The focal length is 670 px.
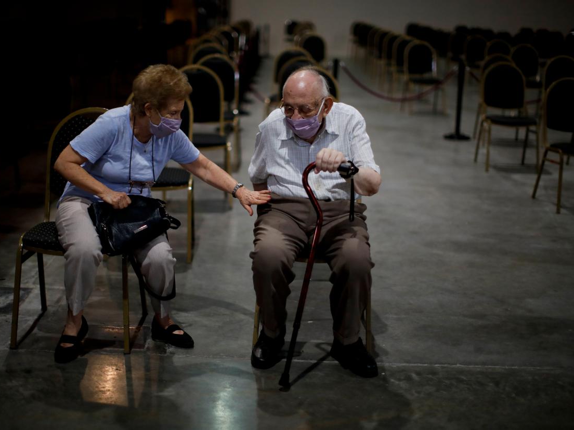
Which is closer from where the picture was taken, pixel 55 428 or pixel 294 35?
pixel 55 428

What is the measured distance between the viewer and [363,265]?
242cm

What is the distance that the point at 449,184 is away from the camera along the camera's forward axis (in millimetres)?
5384

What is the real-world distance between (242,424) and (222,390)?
0.22 meters

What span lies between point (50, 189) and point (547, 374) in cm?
216

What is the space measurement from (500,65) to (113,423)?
201 inches

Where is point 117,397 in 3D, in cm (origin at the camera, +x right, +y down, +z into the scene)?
(-59, 63, 231)

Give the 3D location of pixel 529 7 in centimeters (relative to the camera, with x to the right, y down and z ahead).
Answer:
(603, -518, 1676)

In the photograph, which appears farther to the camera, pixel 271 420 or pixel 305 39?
pixel 305 39

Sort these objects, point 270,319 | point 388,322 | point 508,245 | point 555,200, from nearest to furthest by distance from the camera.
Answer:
point 270,319, point 388,322, point 508,245, point 555,200

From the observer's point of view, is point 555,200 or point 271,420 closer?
point 271,420

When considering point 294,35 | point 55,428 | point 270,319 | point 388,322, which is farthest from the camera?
point 294,35

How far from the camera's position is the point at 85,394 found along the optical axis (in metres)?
2.32

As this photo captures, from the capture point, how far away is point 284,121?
8.67 ft

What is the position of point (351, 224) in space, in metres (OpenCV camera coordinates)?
(0.25, 0.04, 2.60)

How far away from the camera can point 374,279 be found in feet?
11.4

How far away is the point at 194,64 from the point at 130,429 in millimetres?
4454

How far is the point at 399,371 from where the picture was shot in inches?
99.8

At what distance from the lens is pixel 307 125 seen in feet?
8.31

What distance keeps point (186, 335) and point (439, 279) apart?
1.42 m

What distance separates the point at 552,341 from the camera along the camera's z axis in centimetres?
281

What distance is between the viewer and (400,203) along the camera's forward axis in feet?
15.8

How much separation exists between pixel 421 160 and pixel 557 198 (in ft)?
5.28
